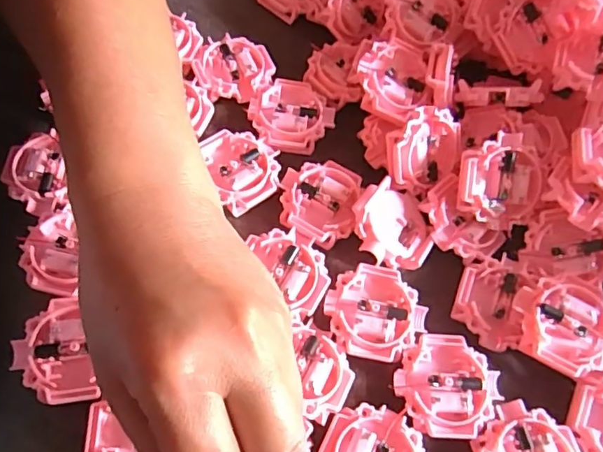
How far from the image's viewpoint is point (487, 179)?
0.30 meters

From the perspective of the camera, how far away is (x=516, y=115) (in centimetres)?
32.5

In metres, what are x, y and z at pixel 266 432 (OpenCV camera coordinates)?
(-0.012, 0.069, 0.164)

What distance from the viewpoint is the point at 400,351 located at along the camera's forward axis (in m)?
0.27

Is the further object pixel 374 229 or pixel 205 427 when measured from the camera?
pixel 374 229

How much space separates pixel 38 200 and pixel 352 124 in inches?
7.99

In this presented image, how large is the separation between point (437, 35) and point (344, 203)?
5.51 inches

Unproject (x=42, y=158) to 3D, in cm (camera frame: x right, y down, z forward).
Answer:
(-15.1, -3.9, 29.0)

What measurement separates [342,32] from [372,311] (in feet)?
0.68

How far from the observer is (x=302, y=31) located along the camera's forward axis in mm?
390

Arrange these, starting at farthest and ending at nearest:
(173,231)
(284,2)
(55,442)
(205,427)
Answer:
1. (284,2)
2. (55,442)
3. (173,231)
4. (205,427)

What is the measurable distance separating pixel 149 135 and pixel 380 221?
14.3 cm

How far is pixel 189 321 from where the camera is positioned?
159 mm

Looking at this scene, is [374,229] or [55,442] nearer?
[55,442]

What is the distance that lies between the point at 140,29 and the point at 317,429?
0.679ft

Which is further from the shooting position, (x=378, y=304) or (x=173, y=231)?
(x=378, y=304)

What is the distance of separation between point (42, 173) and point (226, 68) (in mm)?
139

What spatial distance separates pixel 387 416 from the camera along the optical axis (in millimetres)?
259

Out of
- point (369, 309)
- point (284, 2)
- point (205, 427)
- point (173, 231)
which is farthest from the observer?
point (284, 2)

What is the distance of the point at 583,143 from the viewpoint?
296mm

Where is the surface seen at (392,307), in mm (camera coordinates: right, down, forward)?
(50, 45, 281)

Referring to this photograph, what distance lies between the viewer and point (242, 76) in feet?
1.13

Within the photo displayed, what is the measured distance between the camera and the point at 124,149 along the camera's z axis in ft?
0.66
